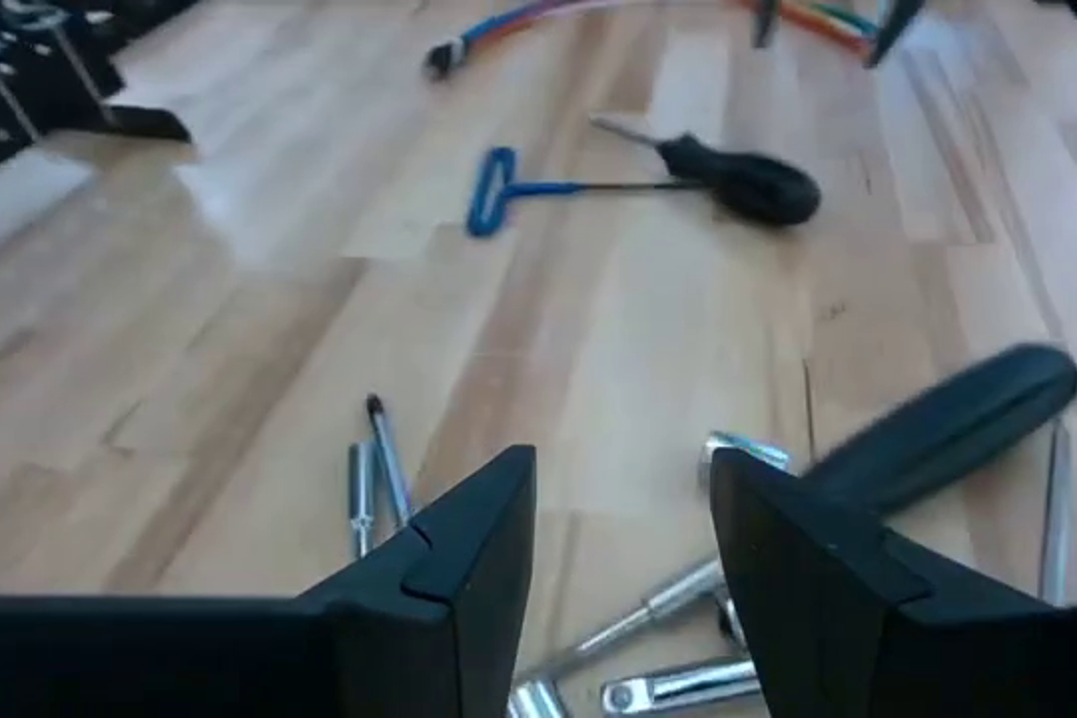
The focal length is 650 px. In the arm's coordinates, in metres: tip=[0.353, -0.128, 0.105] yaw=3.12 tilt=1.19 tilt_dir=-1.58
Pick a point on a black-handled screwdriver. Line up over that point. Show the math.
Black-handled screwdriver: pixel (754, 182)
Going straight down, the gripper lands at: (614, 684)
Offset right in the image: about 0.077 m
Offset up in the image: about 0.208 m
Image right, in the arm's axes = (cos(yaw), sin(yaw)) = (cos(3.12), sin(3.12)) = (-1.000, 0.022)
Image up, in the arm's axes = (-sin(yaw), cos(yaw)) = (-0.022, -1.000)
Move = offset right * image right + offset up * image up = 0.077 * (-1.000, 0.022) + 0.208 * (-0.022, -1.000) = (-0.082, -0.206) m
Goal = tip + move = (0.353, -0.128) + (-0.082, -0.206) = (0.271, -0.334) m
Distance to move = sqrt((-0.082)^2 + (-0.206)^2) = 0.222 m
Lined up already (within 0.02 m)? 0.222 >= 0.02, so no
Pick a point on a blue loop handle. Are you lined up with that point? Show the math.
Blue loop handle: pixel (485, 218)
Going straight down, the gripper lands at: (614, 684)
Offset right in the image: about -0.052 m
Offset up in the image: about 0.225 m
Image right, in the arm's axes = (cos(yaw), sin(yaw)) = (cos(3.12), sin(3.12)) = (-1.000, 0.022)
Image up, in the arm's axes = (-sin(yaw), cos(yaw)) = (-0.022, -1.000)
Move = offset right * image right + offset up * image up = -0.052 * (-1.000, 0.022) + 0.225 * (-0.022, -1.000) = (0.047, -0.226) m
Goal = tip + move = (0.353, -0.128) + (0.047, -0.226) = (0.400, -0.354) m
Distance to move = sqrt(0.047^2 + (-0.226)^2) = 0.231 m
Lined up (within 0.02 m)? 0.231 >= 0.02, so no
